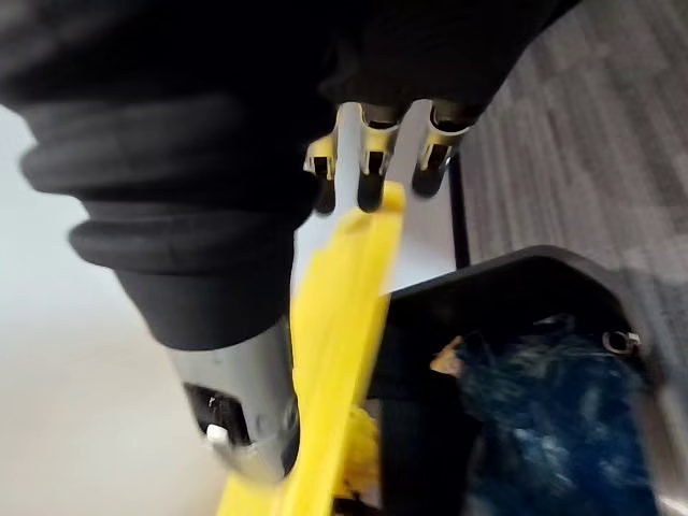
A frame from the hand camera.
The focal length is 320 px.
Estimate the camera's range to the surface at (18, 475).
10.4 in
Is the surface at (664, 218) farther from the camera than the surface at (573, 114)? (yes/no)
No
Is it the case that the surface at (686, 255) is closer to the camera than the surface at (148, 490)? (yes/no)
No
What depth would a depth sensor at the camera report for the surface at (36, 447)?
11.0 in
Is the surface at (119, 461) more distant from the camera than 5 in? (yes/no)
Yes
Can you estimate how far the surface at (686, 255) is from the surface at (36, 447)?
31.7 in
